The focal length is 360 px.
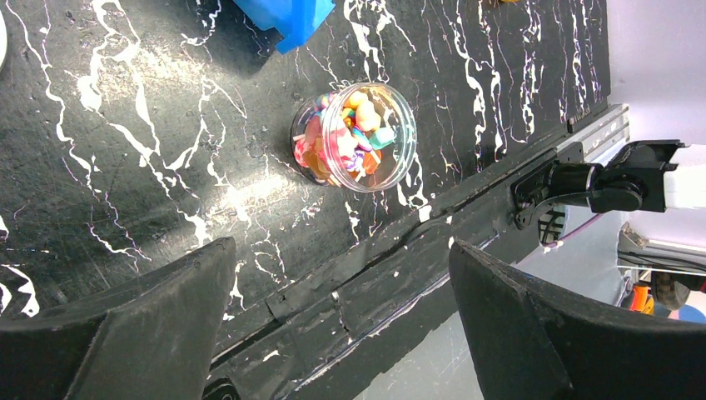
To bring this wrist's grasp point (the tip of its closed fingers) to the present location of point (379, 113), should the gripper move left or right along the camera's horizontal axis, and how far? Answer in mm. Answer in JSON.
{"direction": "right", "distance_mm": 29}

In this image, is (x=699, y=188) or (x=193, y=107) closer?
(x=193, y=107)

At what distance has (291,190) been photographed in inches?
11.98

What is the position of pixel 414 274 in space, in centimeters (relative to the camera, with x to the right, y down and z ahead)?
(7.6, 8.0, 40.4)

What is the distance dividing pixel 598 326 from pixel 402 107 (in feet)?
0.802

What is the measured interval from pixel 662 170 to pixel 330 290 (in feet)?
1.279

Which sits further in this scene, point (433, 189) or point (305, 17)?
point (433, 189)

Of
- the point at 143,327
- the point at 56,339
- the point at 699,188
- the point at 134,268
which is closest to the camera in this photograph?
the point at 56,339

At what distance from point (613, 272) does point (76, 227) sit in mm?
887

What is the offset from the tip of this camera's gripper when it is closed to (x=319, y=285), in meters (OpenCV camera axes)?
(-0.023, 0.058, 0.186)

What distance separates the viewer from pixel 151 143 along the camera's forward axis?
0.791 ft

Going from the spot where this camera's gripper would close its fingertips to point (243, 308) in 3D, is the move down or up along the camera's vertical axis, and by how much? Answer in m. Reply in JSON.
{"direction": "down", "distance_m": 0.067}

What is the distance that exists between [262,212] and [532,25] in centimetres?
44.3

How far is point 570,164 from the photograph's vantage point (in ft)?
1.646

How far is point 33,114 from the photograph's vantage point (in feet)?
0.674

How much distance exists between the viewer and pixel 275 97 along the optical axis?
0.942ft

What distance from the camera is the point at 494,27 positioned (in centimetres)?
43.3

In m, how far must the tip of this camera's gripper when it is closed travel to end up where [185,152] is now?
0.162

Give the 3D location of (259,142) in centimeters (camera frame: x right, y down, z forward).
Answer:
(-6.9, -4.8, 28.3)

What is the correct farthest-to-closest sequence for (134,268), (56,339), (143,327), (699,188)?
(699,188)
(134,268)
(143,327)
(56,339)

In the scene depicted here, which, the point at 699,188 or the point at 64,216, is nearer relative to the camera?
the point at 64,216

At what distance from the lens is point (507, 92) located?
46.2 cm

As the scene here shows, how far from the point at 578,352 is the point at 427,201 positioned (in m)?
0.338

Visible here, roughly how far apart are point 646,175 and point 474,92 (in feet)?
0.711

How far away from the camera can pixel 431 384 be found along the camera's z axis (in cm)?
43.6

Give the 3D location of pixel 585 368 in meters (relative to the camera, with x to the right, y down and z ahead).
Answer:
(0.044, 0.030, 0.065)

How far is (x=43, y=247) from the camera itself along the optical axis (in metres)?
0.214
